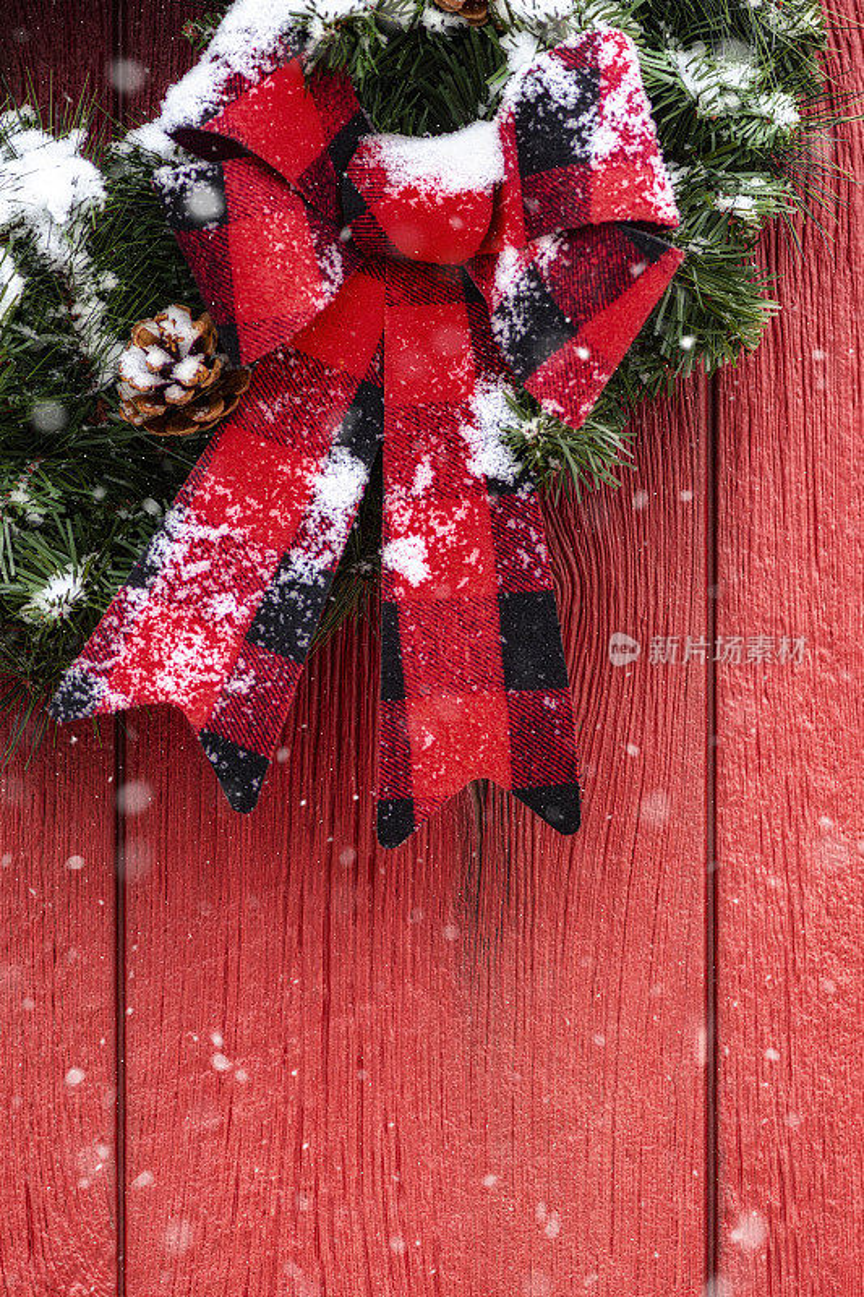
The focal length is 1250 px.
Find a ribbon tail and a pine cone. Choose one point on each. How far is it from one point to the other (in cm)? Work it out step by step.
Ribbon tail: pixel (461, 584), depth ≈ 49.8 cm
Pine cone: pixel (177, 375), depth ≈ 46.9 cm
Difference in the image plane ≈ 13.2 cm
Depth difference = 49.8 - 46.9 = 2.9 cm
Distance = sqrt(difference in the image plane^2 + depth difference^2) = sqrt(13.2^2 + 2.9^2) = 13.5 cm
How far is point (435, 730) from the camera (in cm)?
49.8
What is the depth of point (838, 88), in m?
0.583
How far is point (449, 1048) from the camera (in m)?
0.605
